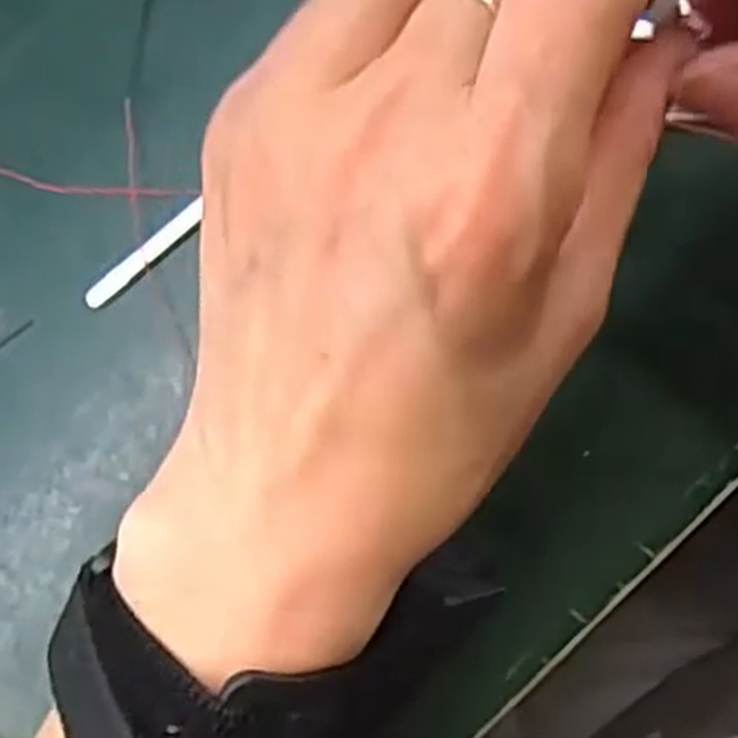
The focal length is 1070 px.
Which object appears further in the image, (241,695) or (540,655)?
(540,655)

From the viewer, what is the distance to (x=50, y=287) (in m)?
0.353

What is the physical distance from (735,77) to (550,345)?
0.063 meters

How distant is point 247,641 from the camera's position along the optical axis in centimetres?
20.6

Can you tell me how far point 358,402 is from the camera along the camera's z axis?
185 mm

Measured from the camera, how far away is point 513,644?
0.313m

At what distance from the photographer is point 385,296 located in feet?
0.572

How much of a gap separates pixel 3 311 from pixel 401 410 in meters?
0.211

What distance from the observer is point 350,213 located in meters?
0.173

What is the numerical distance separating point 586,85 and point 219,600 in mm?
116

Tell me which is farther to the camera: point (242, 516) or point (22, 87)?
point (22, 87)

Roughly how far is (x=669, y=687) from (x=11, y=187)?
12.08 inches

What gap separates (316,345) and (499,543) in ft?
0.490

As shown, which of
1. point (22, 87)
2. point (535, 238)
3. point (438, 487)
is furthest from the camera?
point (22, 87)

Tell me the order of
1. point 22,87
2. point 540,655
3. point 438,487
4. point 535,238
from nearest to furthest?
point 535,238 → point 438,487 → point 540,655 → point 22,87

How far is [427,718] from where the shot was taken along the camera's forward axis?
32.2cm

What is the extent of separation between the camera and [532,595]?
1.025ft

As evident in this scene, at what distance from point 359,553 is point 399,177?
0.072 metres

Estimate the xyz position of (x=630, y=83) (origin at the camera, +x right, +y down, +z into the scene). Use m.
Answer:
(0.051, -0.055, 0.206)

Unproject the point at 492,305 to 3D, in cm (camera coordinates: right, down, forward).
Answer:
(2.0, -1.0, 17.3)

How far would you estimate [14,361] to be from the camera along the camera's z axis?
0.358m

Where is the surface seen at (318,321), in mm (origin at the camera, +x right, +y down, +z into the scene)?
(-8, -8, 183)

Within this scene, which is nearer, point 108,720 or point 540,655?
point 108,720
